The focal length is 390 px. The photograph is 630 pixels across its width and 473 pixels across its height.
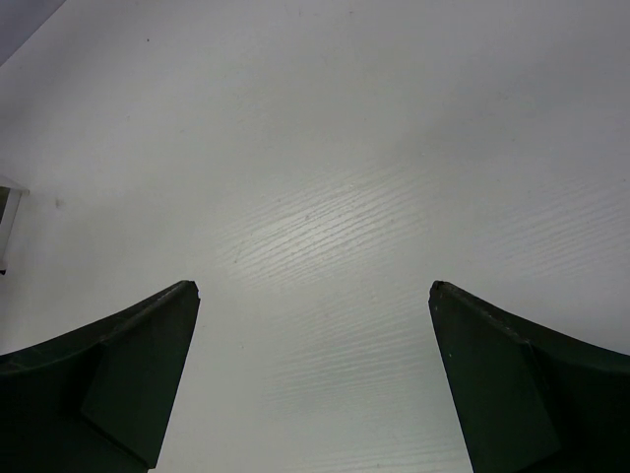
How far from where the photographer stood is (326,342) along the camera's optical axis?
0.275m

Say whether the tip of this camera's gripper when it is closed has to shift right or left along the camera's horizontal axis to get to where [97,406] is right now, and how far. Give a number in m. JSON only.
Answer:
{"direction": "left", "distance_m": 0.046}

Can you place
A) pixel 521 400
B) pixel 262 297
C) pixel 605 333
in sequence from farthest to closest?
pixel 262 297 > pixel 605 333 > pixel 521 400

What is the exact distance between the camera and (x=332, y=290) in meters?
0.277

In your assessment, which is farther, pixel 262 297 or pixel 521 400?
pixel 262 297

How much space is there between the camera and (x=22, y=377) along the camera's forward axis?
6.2cm

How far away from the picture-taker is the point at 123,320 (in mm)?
101

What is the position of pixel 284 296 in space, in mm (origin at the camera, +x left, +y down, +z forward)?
(20, 46, 295)

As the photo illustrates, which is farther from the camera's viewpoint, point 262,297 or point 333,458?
point 262,297

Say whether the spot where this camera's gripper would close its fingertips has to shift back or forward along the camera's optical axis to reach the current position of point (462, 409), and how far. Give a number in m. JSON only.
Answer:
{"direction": "back", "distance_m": 0.033}

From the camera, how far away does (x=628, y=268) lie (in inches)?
7.88

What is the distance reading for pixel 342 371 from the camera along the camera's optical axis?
26.8cm

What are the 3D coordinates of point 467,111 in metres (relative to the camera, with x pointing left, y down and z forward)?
(-0.099, -0.079, 0.246)

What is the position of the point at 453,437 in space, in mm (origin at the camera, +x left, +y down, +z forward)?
(-85, 121, 231)

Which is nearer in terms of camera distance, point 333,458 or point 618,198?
point 618,198

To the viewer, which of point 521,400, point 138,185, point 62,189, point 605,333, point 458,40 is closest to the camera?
point 521,400

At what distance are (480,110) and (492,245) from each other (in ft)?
0.280

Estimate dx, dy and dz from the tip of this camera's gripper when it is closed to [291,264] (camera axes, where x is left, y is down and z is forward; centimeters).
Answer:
(1.5, 0.2, 14.6)

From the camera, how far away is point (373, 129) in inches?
10.83

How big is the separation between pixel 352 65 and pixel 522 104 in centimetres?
12.1

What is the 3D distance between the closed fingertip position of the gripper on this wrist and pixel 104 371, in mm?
79

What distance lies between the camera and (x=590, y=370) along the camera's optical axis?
0.063 m

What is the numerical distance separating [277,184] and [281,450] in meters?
0.200

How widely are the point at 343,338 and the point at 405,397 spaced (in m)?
0.055

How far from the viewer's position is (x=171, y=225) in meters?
0.358

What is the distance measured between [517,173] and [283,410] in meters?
0.226

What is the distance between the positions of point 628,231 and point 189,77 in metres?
0.360
